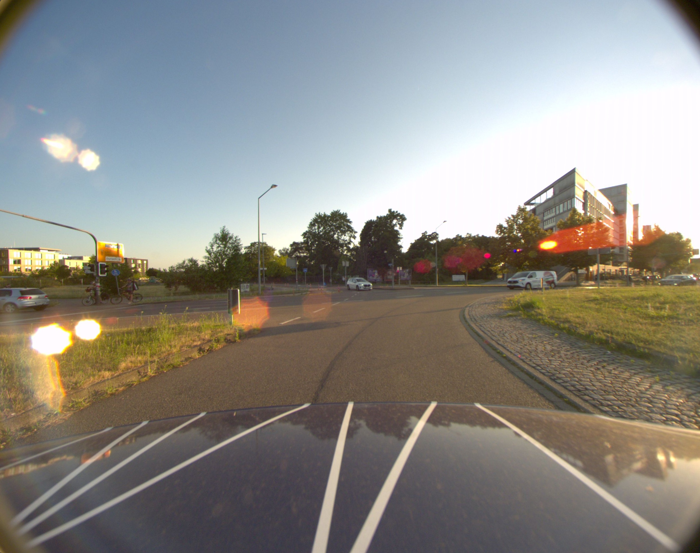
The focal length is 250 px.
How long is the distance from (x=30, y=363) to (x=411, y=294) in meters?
21.0

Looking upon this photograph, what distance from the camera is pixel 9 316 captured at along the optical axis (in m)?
13.8

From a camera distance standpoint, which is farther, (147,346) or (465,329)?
(465,329)

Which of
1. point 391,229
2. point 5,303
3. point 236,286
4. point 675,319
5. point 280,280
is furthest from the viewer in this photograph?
point 280,280

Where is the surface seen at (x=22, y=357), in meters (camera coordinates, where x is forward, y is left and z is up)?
(4.90, 6.56, -1.55)

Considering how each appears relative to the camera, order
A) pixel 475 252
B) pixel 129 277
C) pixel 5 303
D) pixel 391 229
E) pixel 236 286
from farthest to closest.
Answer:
pixel 391 229 > pixel 475 252 > pixel 236 286 > pixel 129 277 > pixel 5 303

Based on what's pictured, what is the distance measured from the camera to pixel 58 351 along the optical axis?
5.19 metres

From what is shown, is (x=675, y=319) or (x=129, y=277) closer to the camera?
(x=675, y=319)

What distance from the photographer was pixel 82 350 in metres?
5.35

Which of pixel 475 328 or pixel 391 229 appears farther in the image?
pixel 391 229

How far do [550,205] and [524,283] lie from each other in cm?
6928

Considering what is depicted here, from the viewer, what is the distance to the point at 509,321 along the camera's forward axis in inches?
309

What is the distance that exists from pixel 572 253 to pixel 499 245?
10.1m

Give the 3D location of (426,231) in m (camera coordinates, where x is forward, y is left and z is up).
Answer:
(75.96, -23.05, 14.80)

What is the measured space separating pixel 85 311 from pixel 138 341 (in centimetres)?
1511

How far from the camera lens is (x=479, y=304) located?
41.9 ft

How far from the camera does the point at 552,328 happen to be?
21.1 ft

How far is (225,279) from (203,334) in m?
25.1

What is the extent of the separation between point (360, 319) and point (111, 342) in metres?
7.22

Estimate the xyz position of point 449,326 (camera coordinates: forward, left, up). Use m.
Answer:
(7.77, -3.09, -1.50)

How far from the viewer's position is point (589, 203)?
70392mm

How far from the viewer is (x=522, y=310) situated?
9.28 metres

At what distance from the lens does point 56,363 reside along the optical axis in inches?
178
